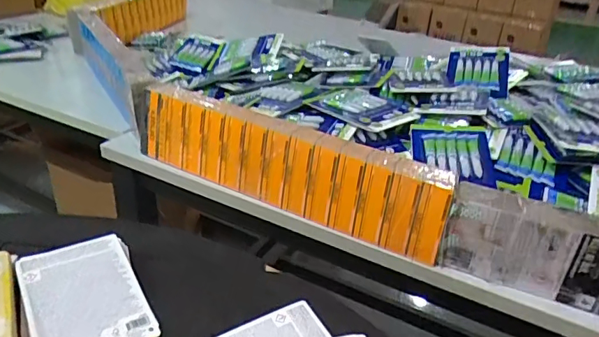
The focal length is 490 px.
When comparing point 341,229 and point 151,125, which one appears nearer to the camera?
point 341,229

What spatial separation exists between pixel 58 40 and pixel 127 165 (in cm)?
68.6

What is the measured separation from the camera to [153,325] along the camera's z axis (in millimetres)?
528

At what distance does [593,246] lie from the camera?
550mm

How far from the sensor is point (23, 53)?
3.914 feet

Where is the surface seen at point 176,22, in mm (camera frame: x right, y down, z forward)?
(-395, -470, 1579)

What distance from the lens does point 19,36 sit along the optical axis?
1292 millimetres

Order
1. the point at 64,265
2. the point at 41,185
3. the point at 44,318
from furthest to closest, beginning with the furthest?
1. the point at 41,185
2. the point at 64,265
3. the point at 44,318

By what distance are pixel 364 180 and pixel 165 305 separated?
0.946ft

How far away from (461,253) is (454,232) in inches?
1.31

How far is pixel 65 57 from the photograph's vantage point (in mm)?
1239

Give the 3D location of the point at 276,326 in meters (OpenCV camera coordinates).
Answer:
(-0.025, 0.171, 0.530)

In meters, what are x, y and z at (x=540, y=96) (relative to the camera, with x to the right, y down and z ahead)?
(0.457, -0.136, 0.927)

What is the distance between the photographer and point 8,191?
221.7cm

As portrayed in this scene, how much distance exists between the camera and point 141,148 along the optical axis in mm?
843

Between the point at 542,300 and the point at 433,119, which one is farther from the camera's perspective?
the point at 433,119

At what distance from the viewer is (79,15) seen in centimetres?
119.0

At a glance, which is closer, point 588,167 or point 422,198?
point 422,198

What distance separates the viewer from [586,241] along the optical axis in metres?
0.551

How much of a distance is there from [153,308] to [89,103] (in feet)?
1.937

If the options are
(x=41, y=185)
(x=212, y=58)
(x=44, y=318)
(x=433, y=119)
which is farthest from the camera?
(x=41, y=185)

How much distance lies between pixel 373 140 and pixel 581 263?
0.333 metres

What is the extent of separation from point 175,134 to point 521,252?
1.761 feet
